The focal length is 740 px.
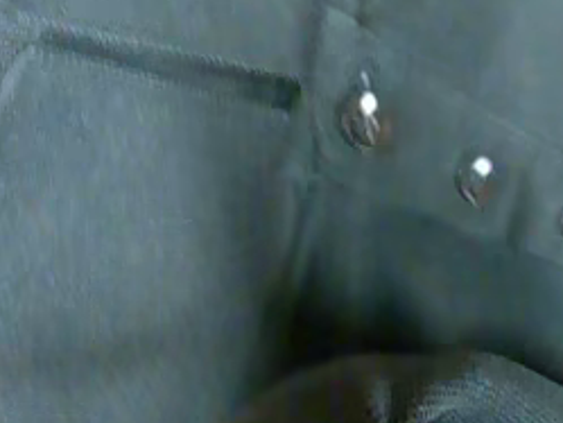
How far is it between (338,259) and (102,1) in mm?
76

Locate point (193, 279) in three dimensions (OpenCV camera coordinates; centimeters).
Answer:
(-1.8, 1.4, 15.9)

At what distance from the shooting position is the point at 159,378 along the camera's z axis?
0.531 ft

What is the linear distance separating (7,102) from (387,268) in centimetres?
9.0

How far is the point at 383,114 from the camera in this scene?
0.164 meters

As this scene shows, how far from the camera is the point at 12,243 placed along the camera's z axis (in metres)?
0.146

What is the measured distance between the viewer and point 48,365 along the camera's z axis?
0.506 feet

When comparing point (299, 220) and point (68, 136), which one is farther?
point (299, 220)

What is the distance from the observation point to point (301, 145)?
16.3 cm

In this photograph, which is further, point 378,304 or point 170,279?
point 378,304

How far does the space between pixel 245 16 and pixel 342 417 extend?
0.090 metres

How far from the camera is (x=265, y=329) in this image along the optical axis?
171mm

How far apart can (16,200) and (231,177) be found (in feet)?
0.135

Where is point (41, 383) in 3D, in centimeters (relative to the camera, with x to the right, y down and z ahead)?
(-4.7, 3.4, 15.5)

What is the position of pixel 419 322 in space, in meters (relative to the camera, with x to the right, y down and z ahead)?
(0.034, 0.027, 0.180)

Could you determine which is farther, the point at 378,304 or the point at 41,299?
the point at 378,304

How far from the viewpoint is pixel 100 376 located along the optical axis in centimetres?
15.8

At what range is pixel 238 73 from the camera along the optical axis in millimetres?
153

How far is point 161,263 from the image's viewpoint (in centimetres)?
15.5

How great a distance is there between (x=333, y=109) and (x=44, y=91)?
0.192 feet

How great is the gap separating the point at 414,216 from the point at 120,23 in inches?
3.11
